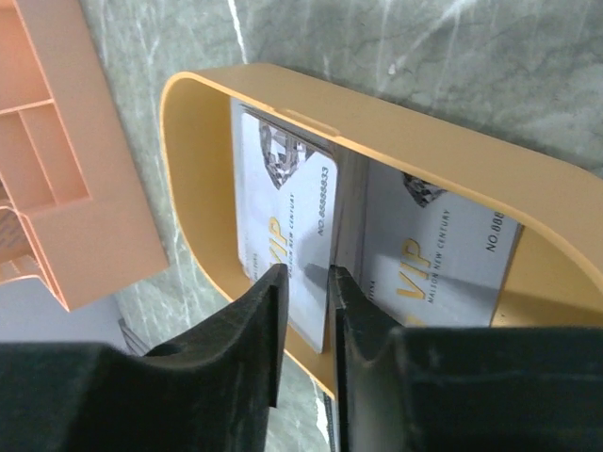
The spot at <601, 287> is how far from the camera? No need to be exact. Approximately 7 centimetres.
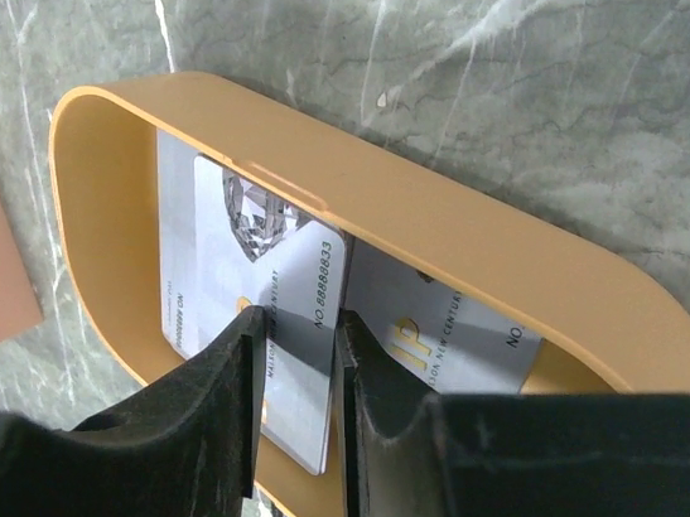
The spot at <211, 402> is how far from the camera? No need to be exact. Approximately 8 centimetres.
